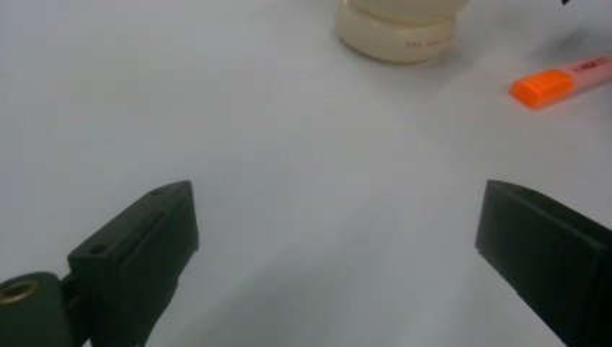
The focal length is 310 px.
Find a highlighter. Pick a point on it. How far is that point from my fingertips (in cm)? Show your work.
Where the fingertips would meet: pixel (332, 194), depth ≈ 11.4 cm
Highlighter: pixel (547, 86), depth ≈ 22.7 cm
Forward = object depth - fingertip depth = 22.7 - 11.4 = 11.3 cm
Right of the fingertips ≈ 16.7 cm
Down from the fingertips ≈ -7.1 cm
Straight-line distance = sqrt(forward^2 + right^2 + down^2) = sqrt(11.3^2 + 16.7^2 + (-7.1)^2) = 21.4 cm
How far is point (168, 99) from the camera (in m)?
0.207
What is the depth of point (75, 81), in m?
0.211
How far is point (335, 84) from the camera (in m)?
0.231
